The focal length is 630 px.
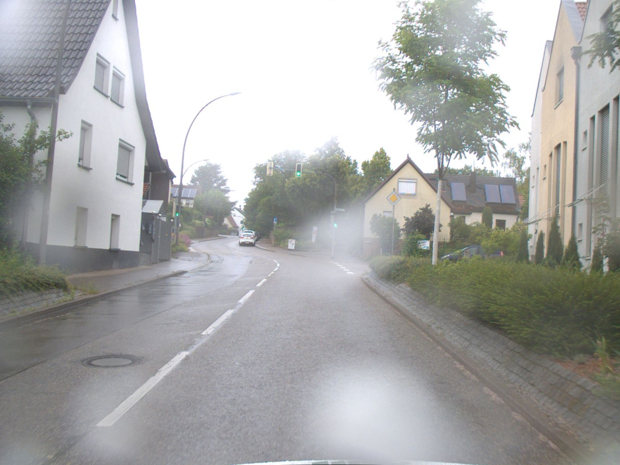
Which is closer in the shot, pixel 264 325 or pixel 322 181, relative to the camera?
pixel 264 325

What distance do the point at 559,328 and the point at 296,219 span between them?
68543mm

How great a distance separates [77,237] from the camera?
18498 millimetres

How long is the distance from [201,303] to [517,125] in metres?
8.91

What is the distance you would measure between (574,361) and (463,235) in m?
38.8

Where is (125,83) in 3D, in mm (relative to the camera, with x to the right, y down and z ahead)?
(-6098, -4689, 20874)

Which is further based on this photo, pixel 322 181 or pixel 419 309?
pixel 322 181

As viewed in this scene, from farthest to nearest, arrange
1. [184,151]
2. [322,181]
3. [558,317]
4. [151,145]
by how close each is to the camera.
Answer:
[322,181]
[184,151]
[151,145]
[558,317]

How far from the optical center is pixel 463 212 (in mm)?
52252

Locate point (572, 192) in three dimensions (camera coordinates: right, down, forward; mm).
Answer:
(8981, -1288, 21118)

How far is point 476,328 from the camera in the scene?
8.48m

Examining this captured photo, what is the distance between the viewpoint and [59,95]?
1599 cm

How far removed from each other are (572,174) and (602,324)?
16.3 metres

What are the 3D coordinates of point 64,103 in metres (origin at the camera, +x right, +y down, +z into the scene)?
(-6.47, -3.25, 16.71)

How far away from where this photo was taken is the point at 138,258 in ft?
74.4

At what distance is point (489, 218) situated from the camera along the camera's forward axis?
4809cm

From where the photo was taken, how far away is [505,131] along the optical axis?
1517 centimetres

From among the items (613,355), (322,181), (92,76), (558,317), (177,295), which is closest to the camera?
(613,355)

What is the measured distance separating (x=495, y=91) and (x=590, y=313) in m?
10.2

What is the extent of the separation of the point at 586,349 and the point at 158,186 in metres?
30.9

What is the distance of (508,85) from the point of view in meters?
15.7

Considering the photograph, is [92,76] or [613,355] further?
[92,76]

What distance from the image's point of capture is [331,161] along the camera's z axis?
6527 cm
